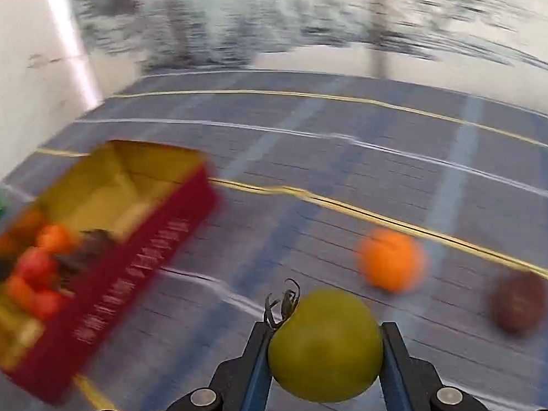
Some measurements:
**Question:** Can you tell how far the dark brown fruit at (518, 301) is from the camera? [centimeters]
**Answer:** From where the picture was taken, the dark brown fruit at (518, 301) is about 17.6 cm away.

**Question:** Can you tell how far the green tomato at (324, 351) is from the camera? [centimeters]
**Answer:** From where the picture was taken, the green tomato at (324, 351) is about 9.6 cm away.

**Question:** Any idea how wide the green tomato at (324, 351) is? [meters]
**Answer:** From the image, the width of the green tomato at (324, 351) is estimated at 0.034 m.

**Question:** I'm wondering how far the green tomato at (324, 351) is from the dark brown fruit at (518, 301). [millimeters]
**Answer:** The straight-line distance between the dark brown fruit at (518, 301) and the green tomato at (324, 351) is 141 mm.

